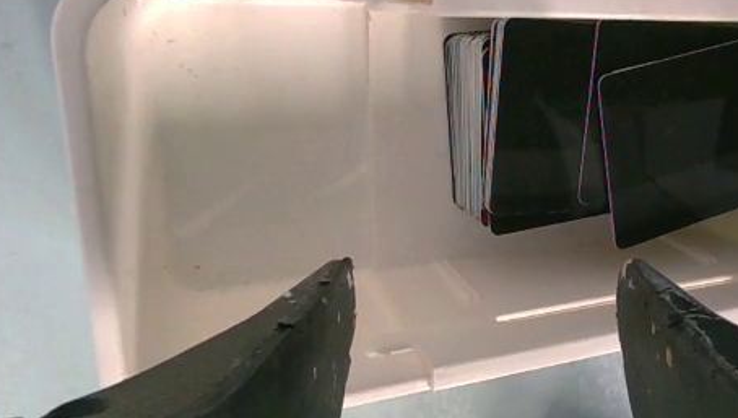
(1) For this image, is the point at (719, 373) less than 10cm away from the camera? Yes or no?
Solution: Yes
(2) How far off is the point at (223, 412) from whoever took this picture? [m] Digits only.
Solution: 0.081
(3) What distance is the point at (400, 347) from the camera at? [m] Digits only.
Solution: 0.180
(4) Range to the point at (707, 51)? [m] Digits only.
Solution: 0.189
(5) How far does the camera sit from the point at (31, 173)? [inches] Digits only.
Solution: 7.6
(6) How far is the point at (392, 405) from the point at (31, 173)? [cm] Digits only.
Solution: 13.0
